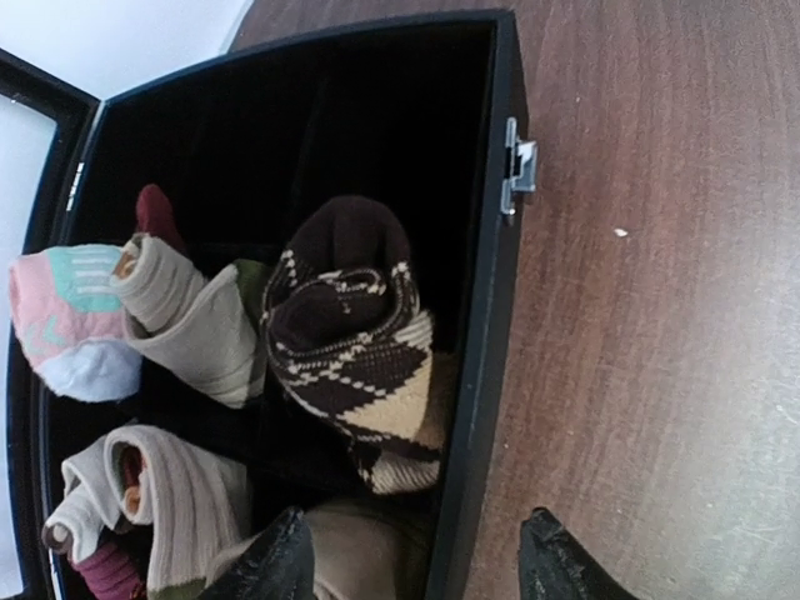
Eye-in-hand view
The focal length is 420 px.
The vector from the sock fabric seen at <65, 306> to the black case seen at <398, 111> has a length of 16.5 cm.
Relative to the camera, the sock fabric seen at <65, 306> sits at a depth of 13.6 cm.
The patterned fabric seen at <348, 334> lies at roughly 11.7 cm from the camera.
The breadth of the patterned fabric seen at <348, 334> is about 4.7 cm.
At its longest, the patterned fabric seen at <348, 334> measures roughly 9.7 cm.
